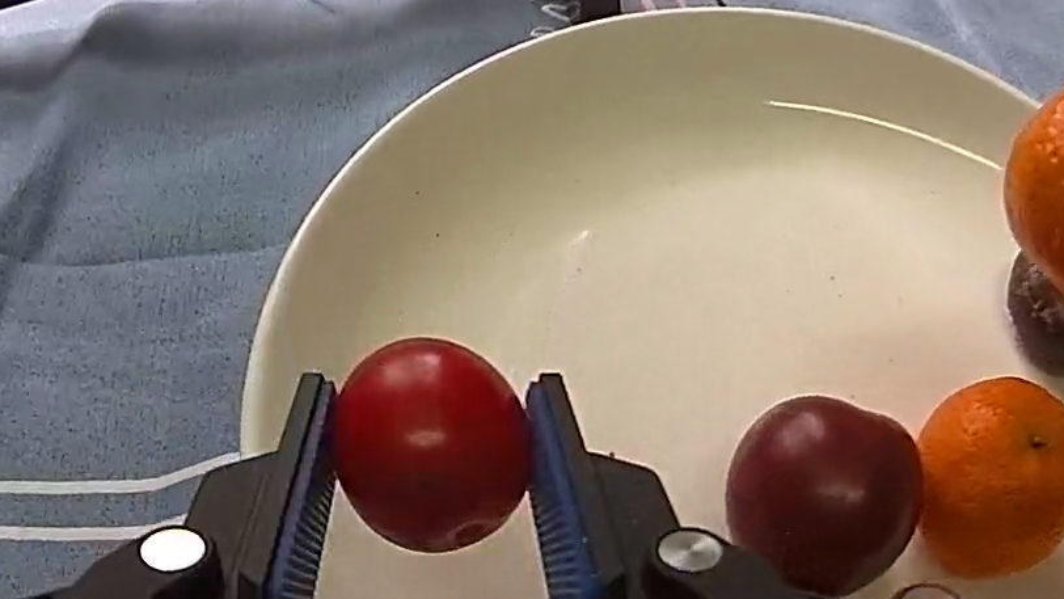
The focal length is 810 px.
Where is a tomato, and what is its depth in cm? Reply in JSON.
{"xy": [435, 454], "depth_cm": 10.5}
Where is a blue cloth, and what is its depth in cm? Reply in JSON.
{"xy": [20, 319], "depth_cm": 22.4}
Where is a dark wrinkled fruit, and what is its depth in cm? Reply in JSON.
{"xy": [1046, 336], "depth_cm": 16.4}
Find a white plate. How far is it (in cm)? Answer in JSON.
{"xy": [704, 211], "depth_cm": 22.1}
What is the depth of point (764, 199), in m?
0.222
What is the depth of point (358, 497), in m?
0.109
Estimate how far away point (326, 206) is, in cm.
19.5
